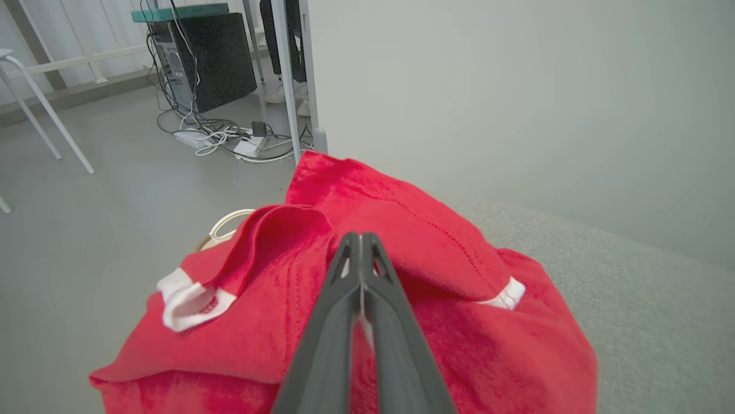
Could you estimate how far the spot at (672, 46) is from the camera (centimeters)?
37.6 cm
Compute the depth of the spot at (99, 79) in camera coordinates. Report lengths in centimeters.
188.3 cm
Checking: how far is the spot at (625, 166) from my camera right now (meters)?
0.489 m
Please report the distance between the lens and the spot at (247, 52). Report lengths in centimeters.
163.3 cm
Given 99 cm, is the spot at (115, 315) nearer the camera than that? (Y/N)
Y
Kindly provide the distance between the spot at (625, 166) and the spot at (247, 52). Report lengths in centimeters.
186.0 cm
